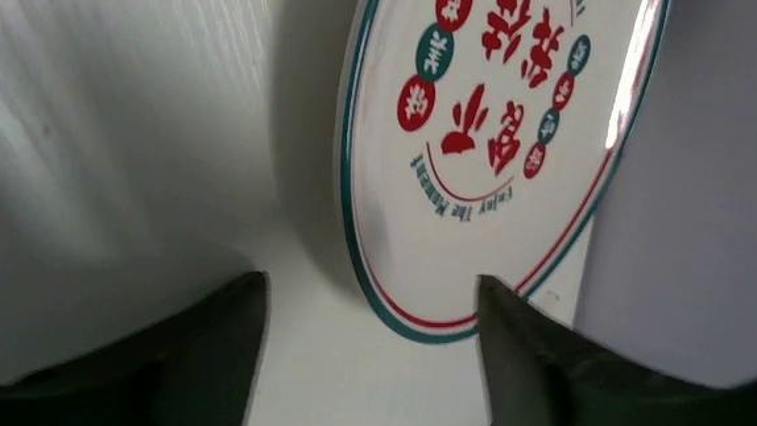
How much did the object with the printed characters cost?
I can't tell what it cost from the picture.

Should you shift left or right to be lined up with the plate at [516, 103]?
right

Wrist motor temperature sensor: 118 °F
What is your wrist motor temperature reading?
My wrist motor temperature reads 118 °F.

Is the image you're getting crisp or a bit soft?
It's a bit soft, with blurry edges and little fine detail.

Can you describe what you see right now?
I see a white oval dish-like object with a green and red rim and red Chinese characters on it, lying on a pale surface, with two dark gripper fingers at the bottom of the view.

